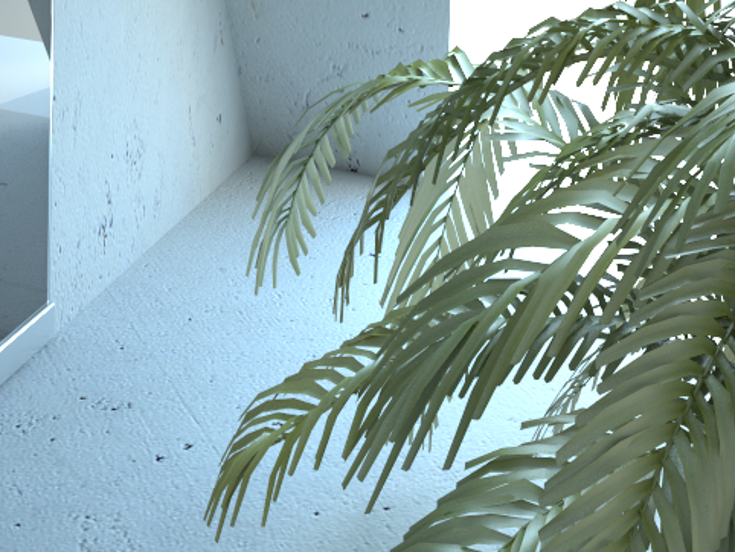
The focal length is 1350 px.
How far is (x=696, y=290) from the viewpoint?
90 centimetres

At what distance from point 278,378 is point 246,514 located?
368mm

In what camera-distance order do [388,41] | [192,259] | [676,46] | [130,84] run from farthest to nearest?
[388,41] → [192,259] → [130,84] → [676,46]

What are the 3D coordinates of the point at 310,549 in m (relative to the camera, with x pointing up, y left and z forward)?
(-0.32, 0.07, 1.57)

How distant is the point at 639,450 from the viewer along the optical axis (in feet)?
2.82

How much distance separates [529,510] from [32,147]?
111 cm

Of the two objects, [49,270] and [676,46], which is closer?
[676,46]

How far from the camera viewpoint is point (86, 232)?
2052 mm

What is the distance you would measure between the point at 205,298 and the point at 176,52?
1.43 ft

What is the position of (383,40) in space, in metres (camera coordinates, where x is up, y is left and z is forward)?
(0.43, -0.03, 2.50)

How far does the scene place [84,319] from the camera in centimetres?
206

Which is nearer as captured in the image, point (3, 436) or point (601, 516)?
point (601, 516)

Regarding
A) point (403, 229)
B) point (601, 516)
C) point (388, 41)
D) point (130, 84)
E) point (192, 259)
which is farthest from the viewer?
point (388, 41)

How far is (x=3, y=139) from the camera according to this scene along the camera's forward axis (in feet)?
5.64

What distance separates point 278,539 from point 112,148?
782 mm

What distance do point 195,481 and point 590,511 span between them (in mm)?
905

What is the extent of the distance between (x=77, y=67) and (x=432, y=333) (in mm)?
1054

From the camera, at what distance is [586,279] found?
3.13ft

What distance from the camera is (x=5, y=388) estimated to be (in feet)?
6.01

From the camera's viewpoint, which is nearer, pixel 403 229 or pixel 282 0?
pixel 403 229

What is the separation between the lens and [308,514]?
5.36ft

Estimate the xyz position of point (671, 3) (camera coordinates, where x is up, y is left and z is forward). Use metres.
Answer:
(0.21, -0.24, 1.09)

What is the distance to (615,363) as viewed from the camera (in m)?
1.08
